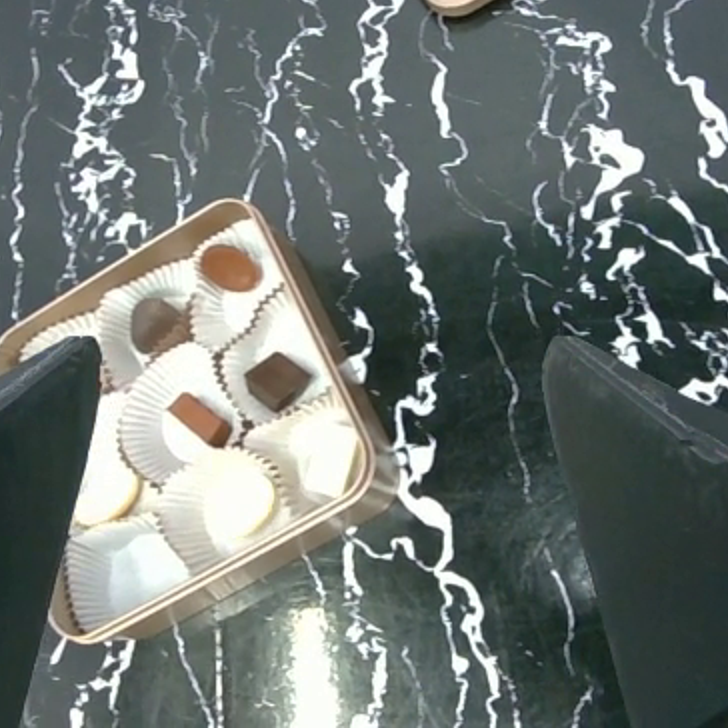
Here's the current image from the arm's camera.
The forward distance from the fingertips along the tool axis to the rounded brown chocolate near [225, 263] is 8.6 inches.
To be in line with the rounded brown chocolate near [225, 263], the fingertips should slide 2.3 inches to the left.
